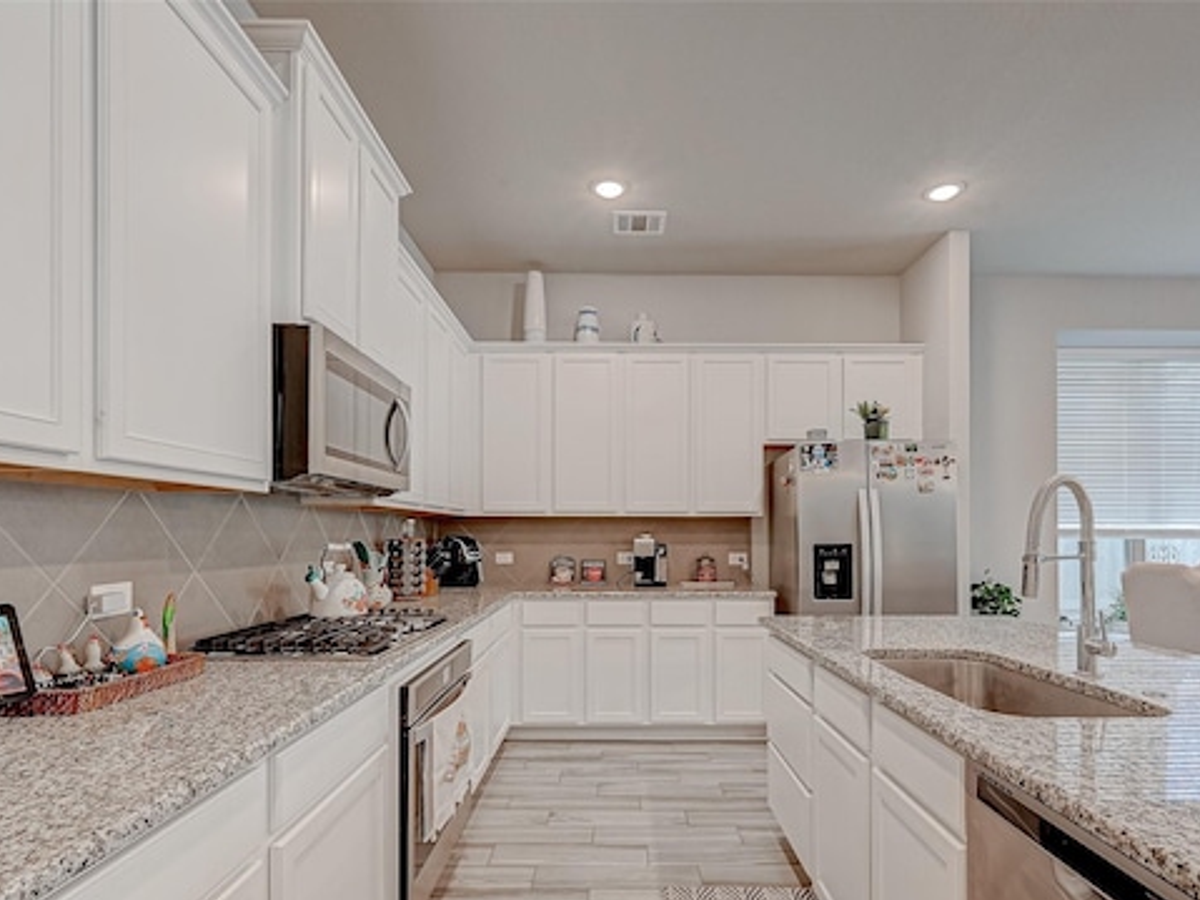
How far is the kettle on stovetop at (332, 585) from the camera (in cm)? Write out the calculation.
Endpoints: (336, 544), (336, 617)
Real span ≈ 25.8 cm
Span in the image = 617 − 544 = 73 px
Focal length ≈ 700 px
Depth = focal length × real span / span in the image = 700 × 25.8 / 73 = 247.4 cm
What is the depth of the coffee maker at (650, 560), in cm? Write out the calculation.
Endpoints: (648, 533), (648, 587)
Real span ≈ 33.2 cm
Span in the image = 587 − 533 = 54 px
Depth = focal length × real span / span in the image = 700 × 33.2 / 54 = 430.4 cm
